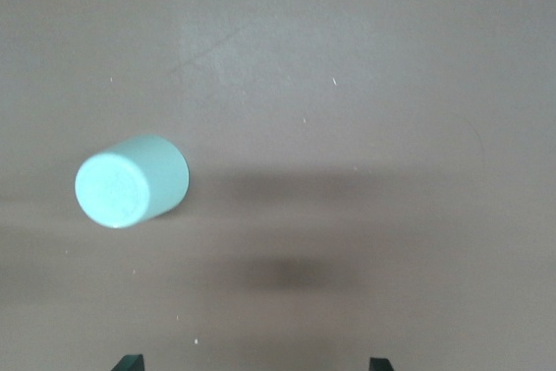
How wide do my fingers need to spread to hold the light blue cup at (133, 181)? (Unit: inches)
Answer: 2.4 inches
